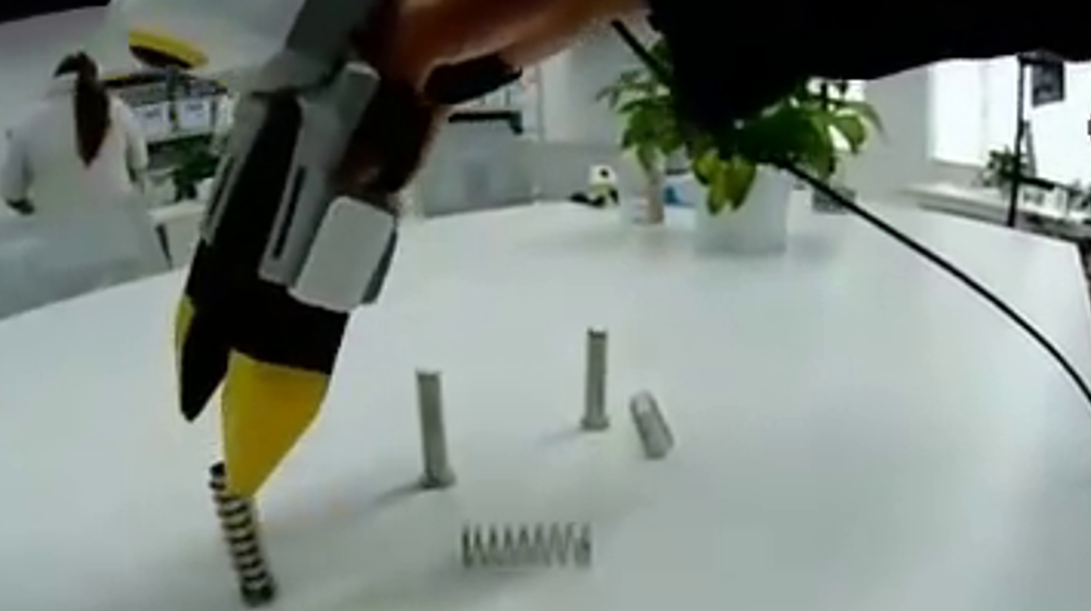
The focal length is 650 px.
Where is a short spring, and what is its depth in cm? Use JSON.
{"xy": [493, 544], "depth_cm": 26.7}
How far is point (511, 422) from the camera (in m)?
0.380
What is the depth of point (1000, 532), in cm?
23.7
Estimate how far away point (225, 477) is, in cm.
20.1
